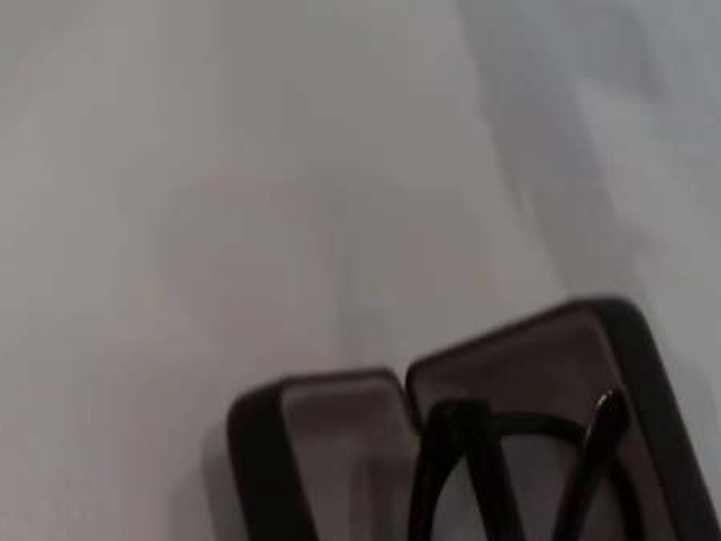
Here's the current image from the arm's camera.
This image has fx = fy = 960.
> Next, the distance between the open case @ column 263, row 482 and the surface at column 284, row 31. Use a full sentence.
The real-world distance between the open case @ column 263, row 482 and the surface at column 284, row 31 is approximately 14.2 centimetres.
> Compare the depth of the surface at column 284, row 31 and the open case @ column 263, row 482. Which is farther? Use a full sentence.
Of the pair the surface at column 284, row 31 and the open case @ column 263, row 482, the one farther out is the surface at column 284, row 31.
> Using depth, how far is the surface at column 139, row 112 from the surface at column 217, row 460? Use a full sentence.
A straight line from the surface at column 139, row 112 to the surface at column 217, row 460 would be 8.9 centimetres long.
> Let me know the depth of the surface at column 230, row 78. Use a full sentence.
Along the camera's viewing axis, the surface at column 230, row 78 is 26.9 centimetres out.
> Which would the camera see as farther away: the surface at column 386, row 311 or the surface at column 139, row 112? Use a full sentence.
Given the surface at column 386, row 311 and the surface at column 139, row 112, the farther one from the lens is the surface at column 386, row 311.
